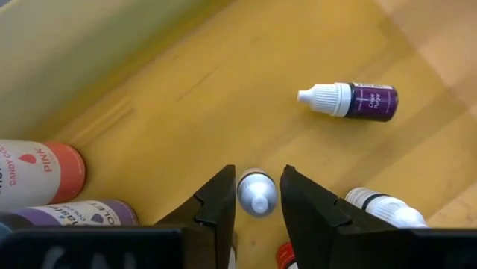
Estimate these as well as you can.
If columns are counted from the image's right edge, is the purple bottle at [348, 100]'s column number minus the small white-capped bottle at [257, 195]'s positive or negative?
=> Negative
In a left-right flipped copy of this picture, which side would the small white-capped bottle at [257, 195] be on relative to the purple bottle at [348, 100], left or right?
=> Right
